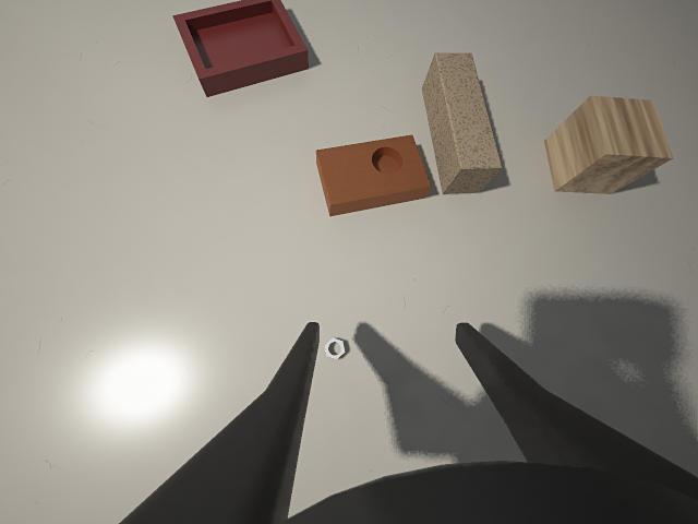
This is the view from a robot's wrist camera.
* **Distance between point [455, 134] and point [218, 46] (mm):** 172 mm
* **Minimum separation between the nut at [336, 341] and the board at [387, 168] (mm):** 72 mm
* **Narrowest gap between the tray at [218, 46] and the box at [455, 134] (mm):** 82 mm
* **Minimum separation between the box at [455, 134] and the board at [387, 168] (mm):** 12 mm
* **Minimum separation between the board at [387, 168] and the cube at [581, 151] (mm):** 90 mm
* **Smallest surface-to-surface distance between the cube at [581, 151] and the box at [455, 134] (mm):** 54 mm
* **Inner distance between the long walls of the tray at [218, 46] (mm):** 44 mm
